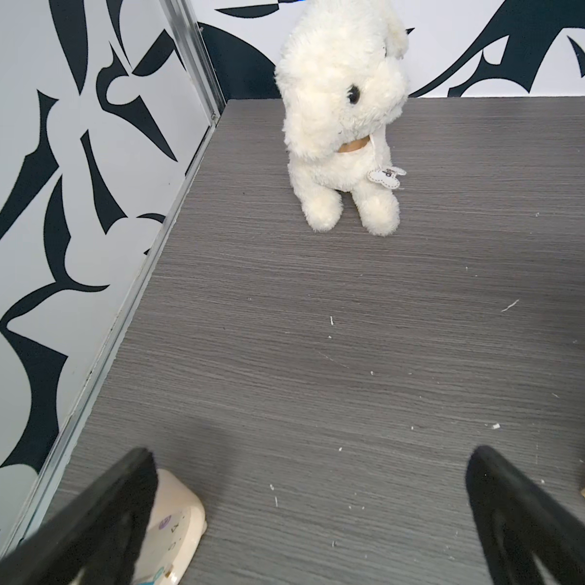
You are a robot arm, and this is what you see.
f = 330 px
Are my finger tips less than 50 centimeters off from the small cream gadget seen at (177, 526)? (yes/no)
Yes
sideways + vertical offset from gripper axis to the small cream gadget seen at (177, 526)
Left: 9.7 centimeters; down: 18.1 centimeters
